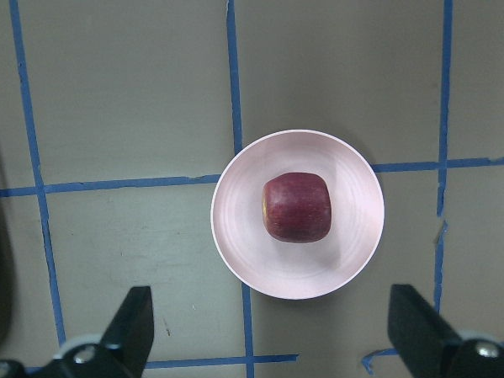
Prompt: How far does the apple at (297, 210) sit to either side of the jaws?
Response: Laterally, the apple at (297, 210) lies away from the gripper tips by 3.8 cm right.

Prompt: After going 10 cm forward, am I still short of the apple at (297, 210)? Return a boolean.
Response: True

